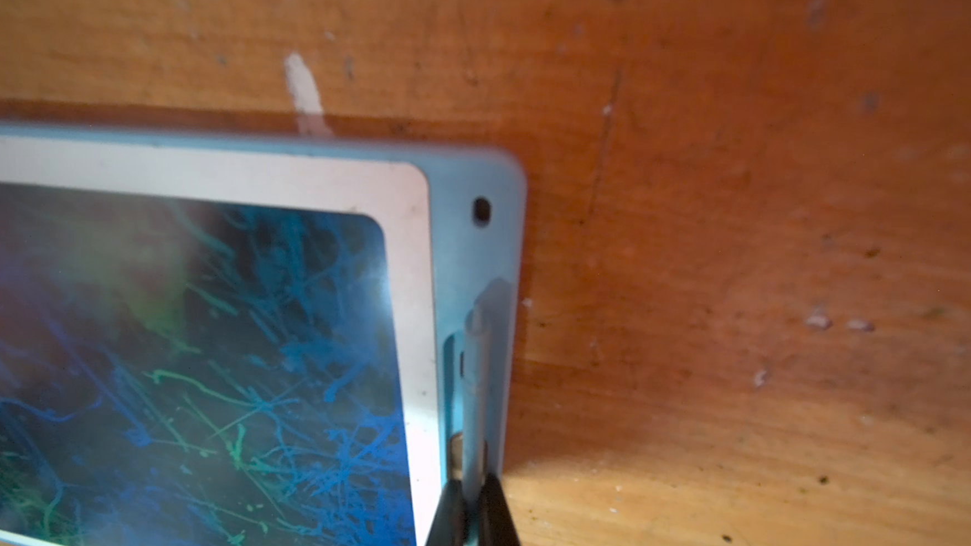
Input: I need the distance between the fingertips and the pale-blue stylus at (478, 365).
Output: Around 0.041 m
